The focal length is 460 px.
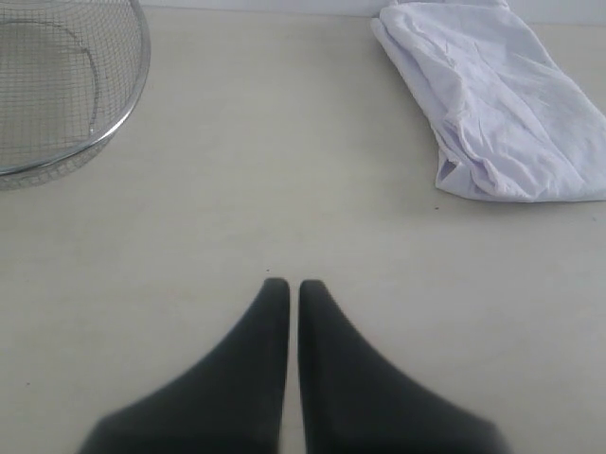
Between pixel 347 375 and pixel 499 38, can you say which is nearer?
pixel 347 375

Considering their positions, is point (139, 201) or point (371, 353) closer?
point (371, 353)

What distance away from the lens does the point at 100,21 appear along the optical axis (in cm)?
47.6

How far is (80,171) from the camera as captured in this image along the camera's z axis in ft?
1.253

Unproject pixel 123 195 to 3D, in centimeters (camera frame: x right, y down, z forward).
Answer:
(-14.3, -0.9, 37.5)

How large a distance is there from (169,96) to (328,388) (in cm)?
43.9

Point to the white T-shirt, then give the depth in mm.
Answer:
(502, 105), 500 mm

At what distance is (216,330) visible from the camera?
318 mm

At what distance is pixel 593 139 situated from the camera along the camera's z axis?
49.2 centimetres

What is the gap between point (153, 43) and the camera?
0.508 metres

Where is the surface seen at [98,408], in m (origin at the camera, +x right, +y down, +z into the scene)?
(-0.119, 0.119, 0.276)

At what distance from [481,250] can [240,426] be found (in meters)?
0.391

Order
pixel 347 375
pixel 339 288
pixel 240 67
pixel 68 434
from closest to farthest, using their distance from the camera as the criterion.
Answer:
pixel 347 375 → pixel 68 434 → pixel 339 288 → pixel 240 67

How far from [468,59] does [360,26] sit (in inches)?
5.78

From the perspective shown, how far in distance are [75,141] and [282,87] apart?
21.3cm

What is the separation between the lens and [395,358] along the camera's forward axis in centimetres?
32.9

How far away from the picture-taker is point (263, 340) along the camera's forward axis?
80 mm

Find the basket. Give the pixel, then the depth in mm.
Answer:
[57, 85], 437 mm

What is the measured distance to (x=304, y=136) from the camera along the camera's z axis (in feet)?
1.504
